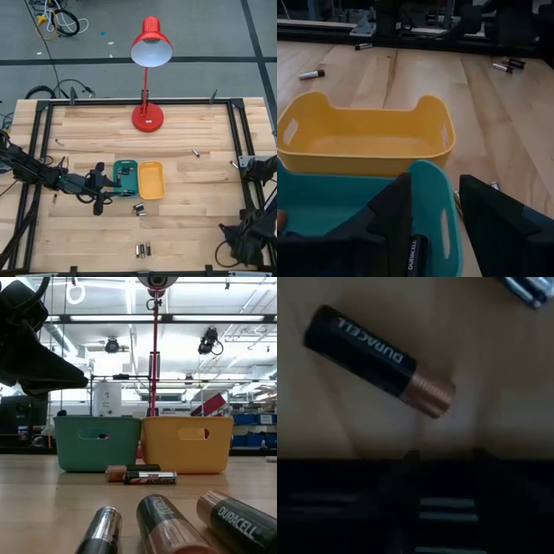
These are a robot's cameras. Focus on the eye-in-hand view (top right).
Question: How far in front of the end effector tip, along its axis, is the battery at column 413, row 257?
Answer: Around 1.5 in

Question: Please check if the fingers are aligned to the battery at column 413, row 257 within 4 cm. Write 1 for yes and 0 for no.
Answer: 0

